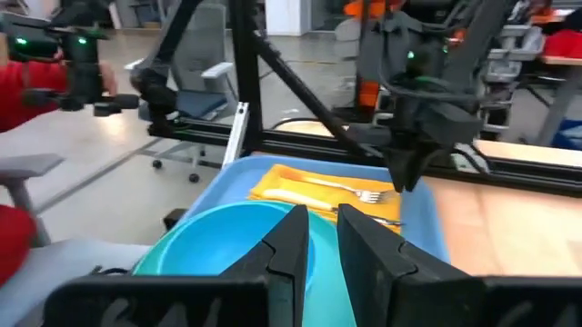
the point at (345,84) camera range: 110.2 inches
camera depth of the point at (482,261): 14.6 inches
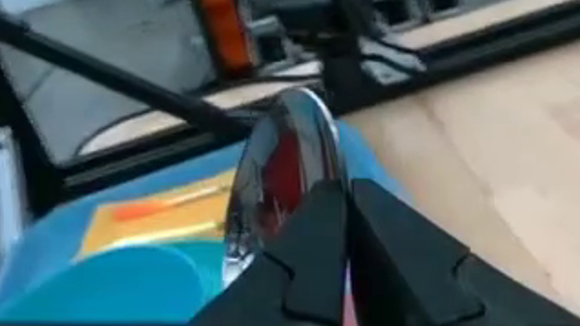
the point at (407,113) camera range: 24.2 inches
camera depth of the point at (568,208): 17.0 inches
